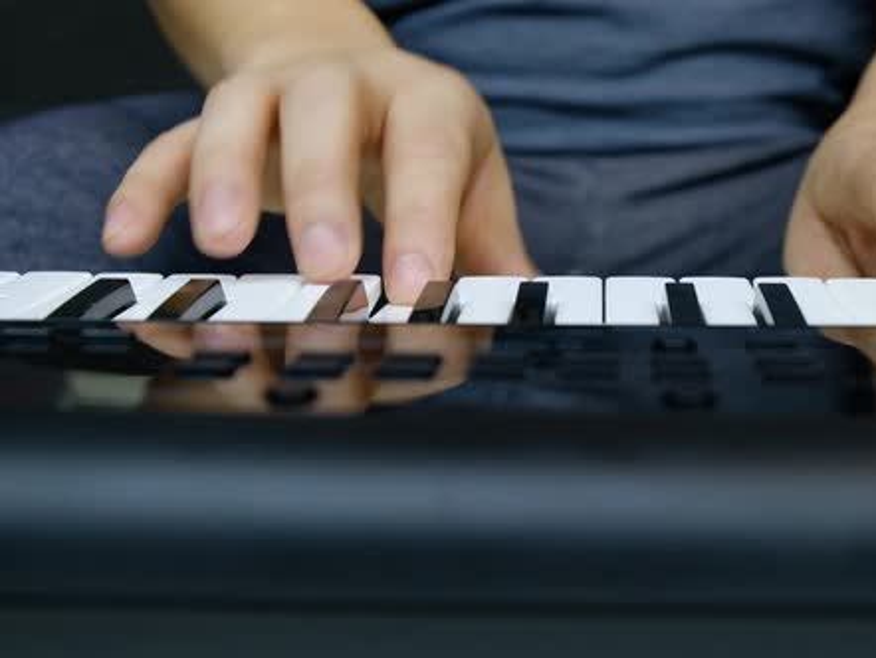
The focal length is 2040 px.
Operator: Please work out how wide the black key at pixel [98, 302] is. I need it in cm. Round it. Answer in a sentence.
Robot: Side to side, the width of the black key at pixel [98, 302] is about 1 cm.
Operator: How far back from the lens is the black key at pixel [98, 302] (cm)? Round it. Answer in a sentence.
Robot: The black key at pixel [98, 302] is at a depth of 57 cm.
